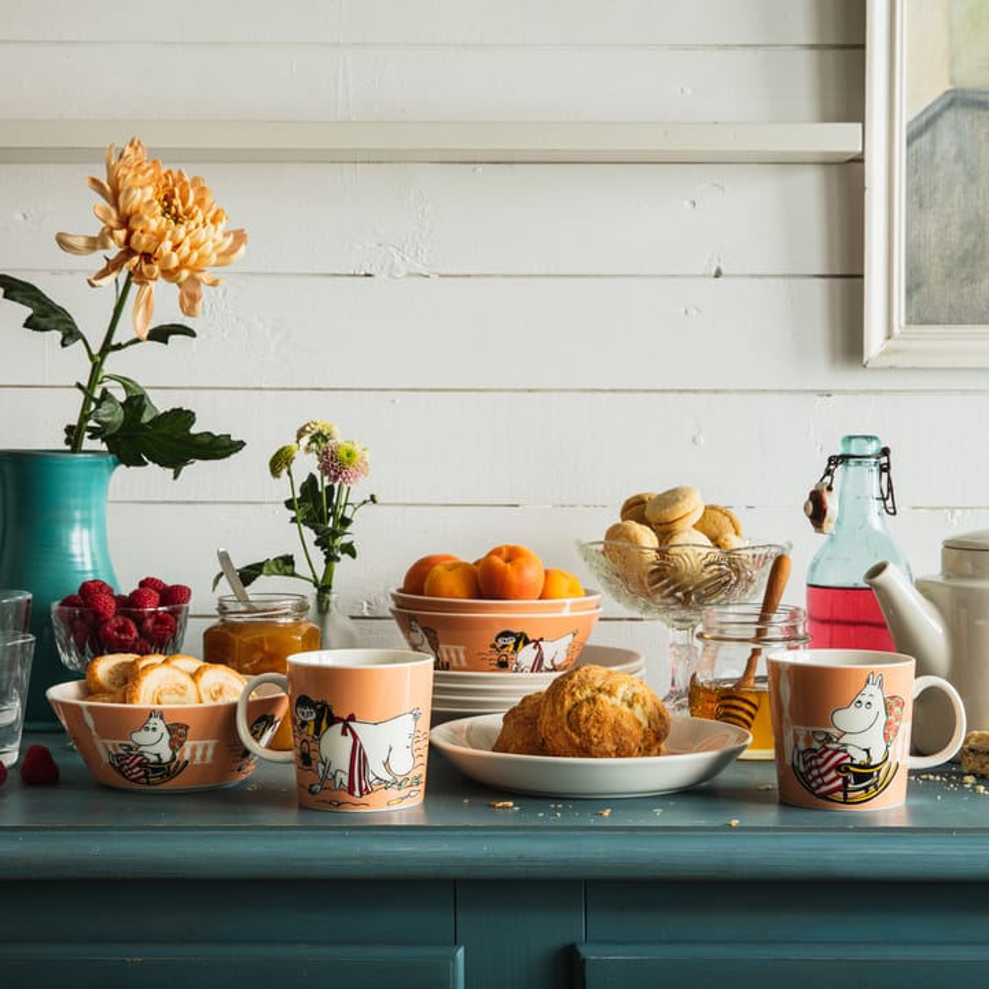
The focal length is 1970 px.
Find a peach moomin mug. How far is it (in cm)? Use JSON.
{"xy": [849, 727], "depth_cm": 110.3}
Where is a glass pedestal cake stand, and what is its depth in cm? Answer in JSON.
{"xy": [679, 589], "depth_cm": 134.1}
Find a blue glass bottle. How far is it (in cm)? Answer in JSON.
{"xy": [853, 551], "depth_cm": 138.1}
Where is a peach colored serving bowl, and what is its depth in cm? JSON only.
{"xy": [164, 741], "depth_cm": 114.5}
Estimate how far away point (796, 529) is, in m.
1.535
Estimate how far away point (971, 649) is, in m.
1.239
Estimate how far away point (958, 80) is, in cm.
150.2
